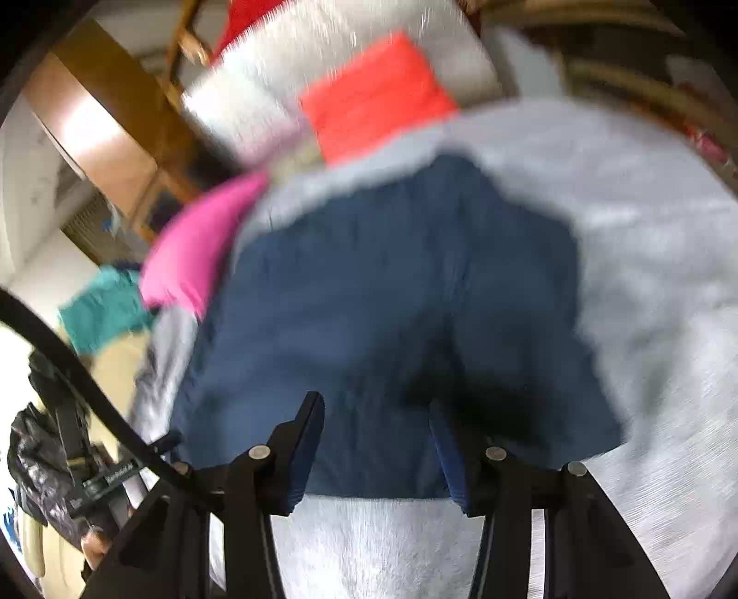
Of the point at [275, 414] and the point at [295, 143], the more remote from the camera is the point at [295, 143].
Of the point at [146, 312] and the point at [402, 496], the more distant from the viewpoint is the point at [146, 312].
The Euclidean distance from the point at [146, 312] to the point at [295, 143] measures 765 mm.
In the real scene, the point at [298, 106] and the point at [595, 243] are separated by 959 mm, point to point.
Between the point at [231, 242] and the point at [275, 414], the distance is 565 mm.
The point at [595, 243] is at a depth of 172 mm.
